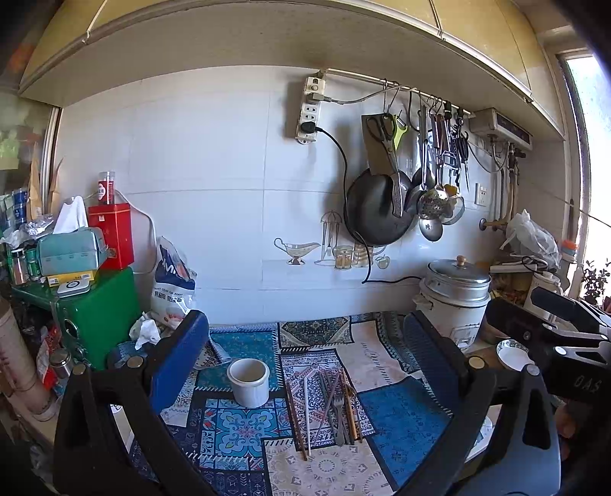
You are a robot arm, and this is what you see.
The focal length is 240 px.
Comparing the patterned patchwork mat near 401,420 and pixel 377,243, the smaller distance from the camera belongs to the patterned patchwork mat near 401,420.
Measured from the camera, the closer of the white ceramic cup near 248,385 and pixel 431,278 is the white ceramic cup near 248,385.
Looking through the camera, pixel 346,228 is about 69 cm away.
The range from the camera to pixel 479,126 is 63 cm.
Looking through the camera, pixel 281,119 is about 59 cm away.
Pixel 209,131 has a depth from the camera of 57 cm.
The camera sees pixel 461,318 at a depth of 55 cm.
